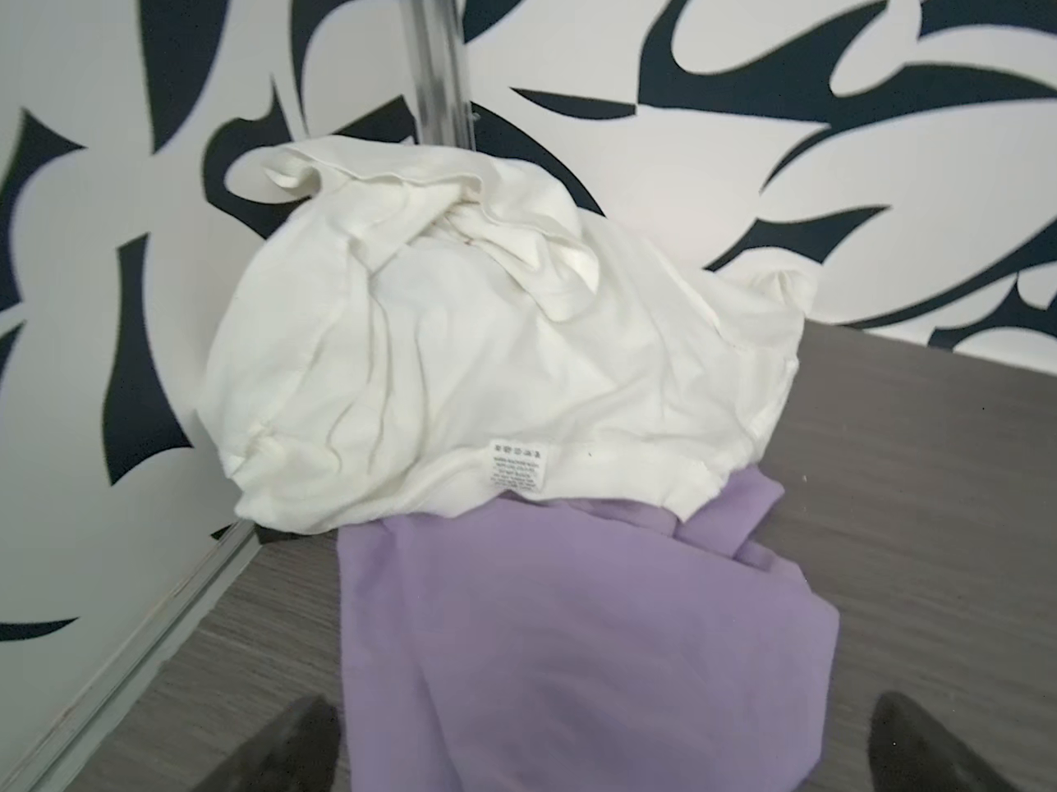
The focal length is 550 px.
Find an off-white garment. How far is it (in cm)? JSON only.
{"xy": [446, 315], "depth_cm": 31.0}
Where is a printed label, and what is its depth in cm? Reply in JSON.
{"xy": [517, 459], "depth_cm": 27.9}
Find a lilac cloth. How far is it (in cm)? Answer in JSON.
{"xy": [588, 653], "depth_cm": 22.7}
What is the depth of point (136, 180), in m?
0.261
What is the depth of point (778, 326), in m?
0.406
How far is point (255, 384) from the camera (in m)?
0.297
